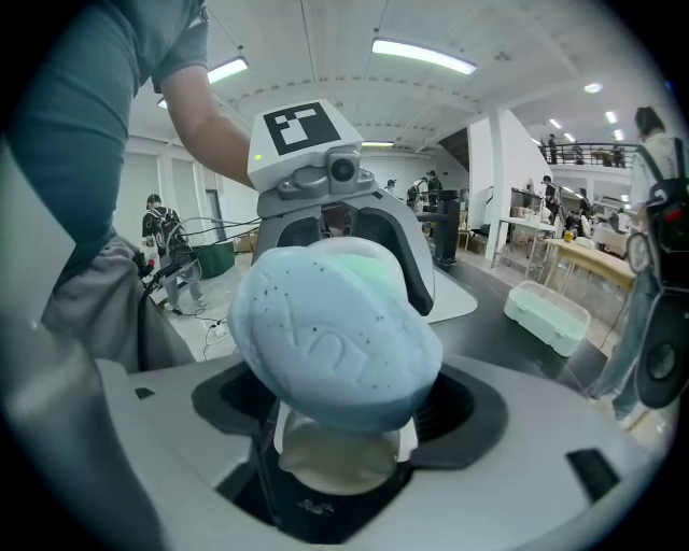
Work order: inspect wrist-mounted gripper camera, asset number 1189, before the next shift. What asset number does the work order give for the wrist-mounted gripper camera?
Asset number 1189
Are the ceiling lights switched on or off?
Switched on
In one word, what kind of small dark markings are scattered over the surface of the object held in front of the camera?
Specks
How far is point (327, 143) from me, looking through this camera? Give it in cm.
10.5
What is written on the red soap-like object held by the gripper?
The object is pale blue, not red.
